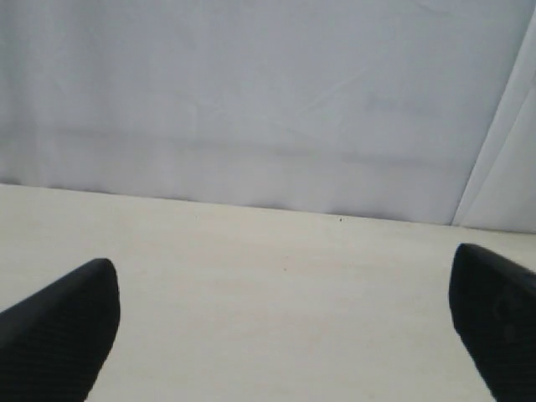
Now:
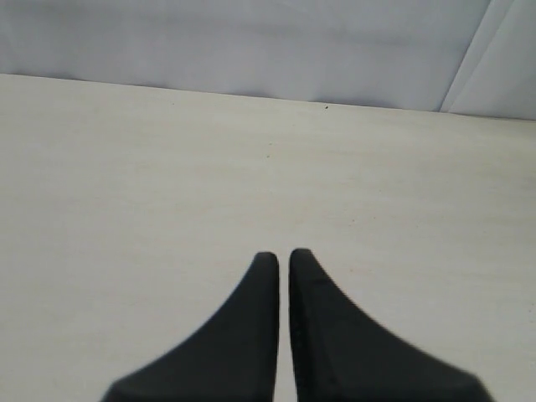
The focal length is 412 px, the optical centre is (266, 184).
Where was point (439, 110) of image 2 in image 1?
[451, 223]
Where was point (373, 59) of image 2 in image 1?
[383, 176]
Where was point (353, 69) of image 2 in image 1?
[364, 185]
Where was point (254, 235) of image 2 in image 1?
[271, 356]
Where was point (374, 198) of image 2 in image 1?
[392, 317]
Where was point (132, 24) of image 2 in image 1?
[163, 145]
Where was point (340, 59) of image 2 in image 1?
[352, 176]
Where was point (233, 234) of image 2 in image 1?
[250, 354]
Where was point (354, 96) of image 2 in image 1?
[367, 209]
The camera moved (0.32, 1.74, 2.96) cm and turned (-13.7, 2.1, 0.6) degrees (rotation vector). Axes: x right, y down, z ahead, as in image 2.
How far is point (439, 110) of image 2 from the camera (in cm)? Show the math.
Same point in image 1: (451, 223)
Lens distortion: small
Without the rotation = (451, 223) rotated by (13.7, -2.1, -0.6) degrees = (434, 122)
Disparity in y = 122 − 110 = 12 px
Pixels from centre = 122 − 184 = -62 px
Depth = (focal length × move down − pixels from centre × move ahead) ÷ disparity = (412 × 1.74 − (-62) × 2.96) ÷ 12 = (716.88 − (-183.52)) ÷ 12 = 900.4 ÷ 12 = 75.0 cm
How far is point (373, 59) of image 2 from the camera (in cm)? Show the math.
Same point in image 1: (383, 176)
Lens distortion: small
Without the rotation = (383, 176) rotated by (13.7, -2.1, -0.6) degrees = (370, 74)
Disparity in y = 74 − 59 = 15 px
Pixels from centre = 74 − 184 = -110 px
Depth = (focal length × move down − pixels from centre × move ahead) ÷ disparity = (412 × 1.74 − (-110) × 2.96) ÷ 15 = (716.88 − (-325.6)) ÷ 15 = 1042.48 ÷ 15 = 69.5 cm
